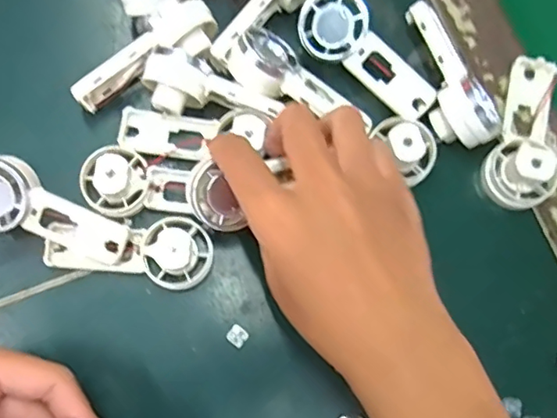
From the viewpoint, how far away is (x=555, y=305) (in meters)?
0.332

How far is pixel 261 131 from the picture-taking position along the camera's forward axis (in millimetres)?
311

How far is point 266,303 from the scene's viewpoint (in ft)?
1.050

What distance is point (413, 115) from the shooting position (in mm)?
342

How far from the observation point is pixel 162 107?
318 mm

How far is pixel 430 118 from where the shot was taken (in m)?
0.340

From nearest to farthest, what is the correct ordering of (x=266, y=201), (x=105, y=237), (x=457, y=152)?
(x=266, y=201)
(x=105, y=237)
(x=457, y=152)

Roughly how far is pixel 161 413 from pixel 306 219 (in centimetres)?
14.4

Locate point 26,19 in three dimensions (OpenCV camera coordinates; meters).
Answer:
(-0.161, -0.121, 0.350)

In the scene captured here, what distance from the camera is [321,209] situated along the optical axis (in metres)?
0.250

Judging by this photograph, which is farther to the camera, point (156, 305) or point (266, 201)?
point (156, 305)

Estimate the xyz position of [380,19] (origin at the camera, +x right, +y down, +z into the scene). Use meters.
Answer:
(0.065, -0.122, 0.370)

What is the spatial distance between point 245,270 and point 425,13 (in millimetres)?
188

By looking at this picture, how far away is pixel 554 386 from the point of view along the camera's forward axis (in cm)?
32.1

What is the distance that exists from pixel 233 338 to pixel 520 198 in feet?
0.602

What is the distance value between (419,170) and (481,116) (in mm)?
45

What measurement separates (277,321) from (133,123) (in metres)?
0.145

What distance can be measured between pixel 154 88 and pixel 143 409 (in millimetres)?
181

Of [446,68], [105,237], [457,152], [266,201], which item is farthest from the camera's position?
[457,152]

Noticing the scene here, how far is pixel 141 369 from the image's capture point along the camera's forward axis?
307mm

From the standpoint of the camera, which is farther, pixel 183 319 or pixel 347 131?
pixel 183 319

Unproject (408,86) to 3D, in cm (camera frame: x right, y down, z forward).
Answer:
(7.7, -7.2, 33.8)

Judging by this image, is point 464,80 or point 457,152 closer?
point 464,80
